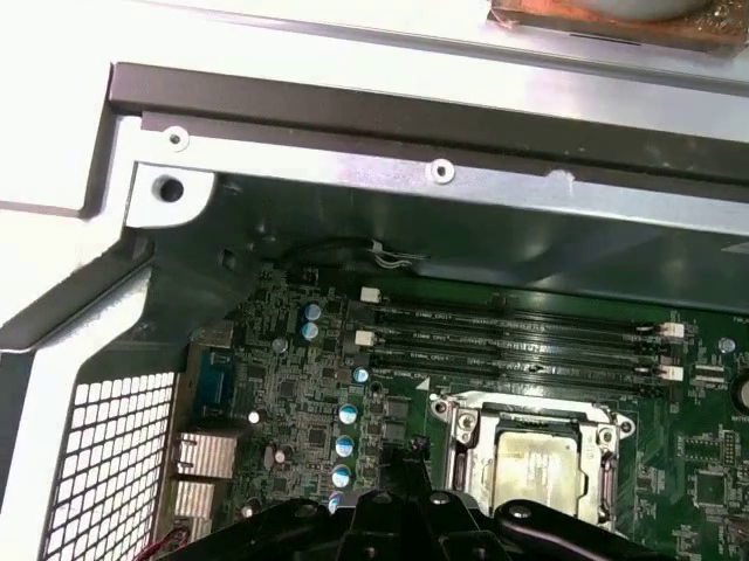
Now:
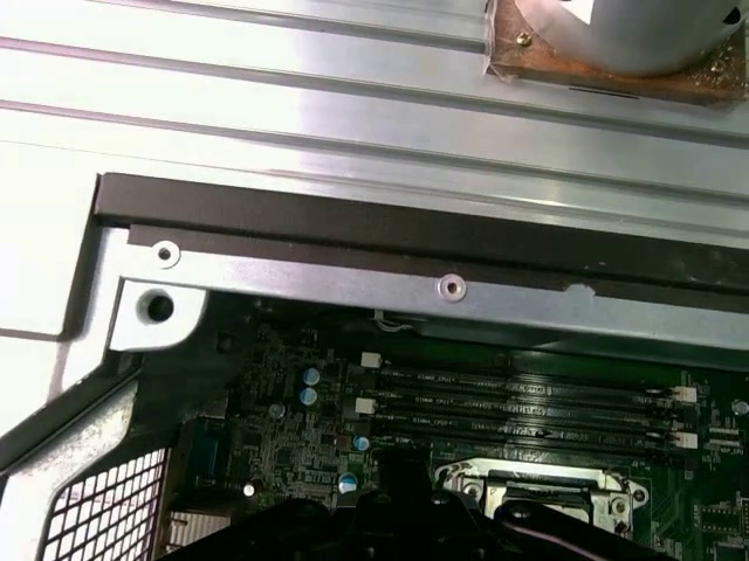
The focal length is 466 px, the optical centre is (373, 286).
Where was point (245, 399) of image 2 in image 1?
[249, 334]
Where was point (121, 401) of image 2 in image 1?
[136, 285]
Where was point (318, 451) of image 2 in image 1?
[320, 384]
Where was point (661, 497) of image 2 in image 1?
[647, 429]
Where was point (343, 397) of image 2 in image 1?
[343, 333]
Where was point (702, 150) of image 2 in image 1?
[702, 96]
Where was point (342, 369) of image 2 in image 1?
[342, 307]
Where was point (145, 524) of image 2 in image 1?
[157, 440]
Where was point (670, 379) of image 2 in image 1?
[659, 317]
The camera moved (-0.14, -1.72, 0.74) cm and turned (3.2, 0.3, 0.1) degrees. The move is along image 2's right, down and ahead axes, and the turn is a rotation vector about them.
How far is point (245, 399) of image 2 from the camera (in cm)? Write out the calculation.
Same point in image 1: (249, 334)
Lens distortion: small
With the camera's turn undone = (249, 334) rotated by (-3.2, -0.3, -0.1) degrees = (246, 361)
Disparity in y = 361 - 399 = -38 px
Pixels from centre = 361 - 286 = 75 px
Depth = (focal length · move down - pixels from centre · move ahead) / disparity = (466 · (-1.72) - 75 · 0.74) / (-38) = (-801.52 - 55.5) / (-38) = -857.02 / (-38) = 22.6 cm
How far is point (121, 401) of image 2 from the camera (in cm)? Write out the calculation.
Same point in image 1: (136, 285)
Lens distortion: small
With the camera's turn undone = (136, 285) rotated by (-3.2, -0.3, -0.1) degrees = (133, 312)
Disparity in y = 312 - 401 = -89 px
Pixels from centre = 312 - 286 = 26 px
Depth = (focal length · move down - pixels from centre · move ahead) / disparity = (466 · (-1.72) - 26 · 0.74) / (-89) = (-801.52 - 19.24) / (-89) = -820.76 / (-89) = 9.2 cm
